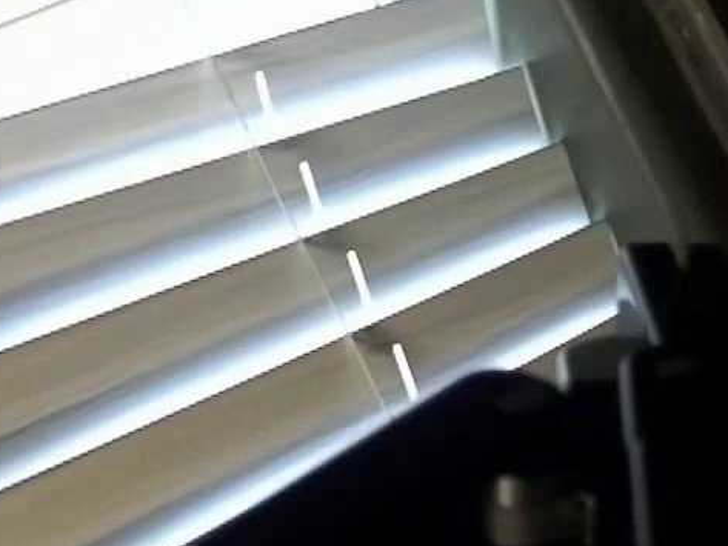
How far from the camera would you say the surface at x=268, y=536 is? 10.2 cm
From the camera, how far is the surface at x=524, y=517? 12.3 cm
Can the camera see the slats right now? Yep
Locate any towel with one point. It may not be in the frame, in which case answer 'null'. null
